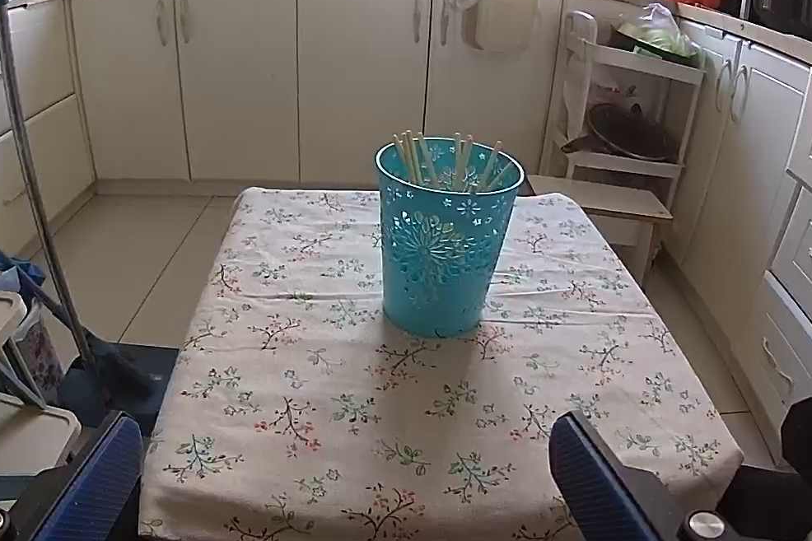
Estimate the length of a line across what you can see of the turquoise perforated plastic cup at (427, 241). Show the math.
Real size ~ 10.6 cm
Edges: (382, 238), (502, 247)
Apparent size = sqrt((502 - 382)**2 + (247 - 238)**2) = 120 px
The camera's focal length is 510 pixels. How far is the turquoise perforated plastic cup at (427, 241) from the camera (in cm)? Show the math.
Depth = focal length * real size / apparent size = 510 * 10.6 / 120 = 45.0 cm
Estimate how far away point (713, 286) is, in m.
1.041
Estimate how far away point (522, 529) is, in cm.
31.4
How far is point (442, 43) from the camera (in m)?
1.294
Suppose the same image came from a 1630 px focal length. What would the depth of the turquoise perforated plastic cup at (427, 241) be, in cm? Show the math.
Depth = focal length * real size / apparent size = 1630 * 10.6 / 120 = 144.0 cm
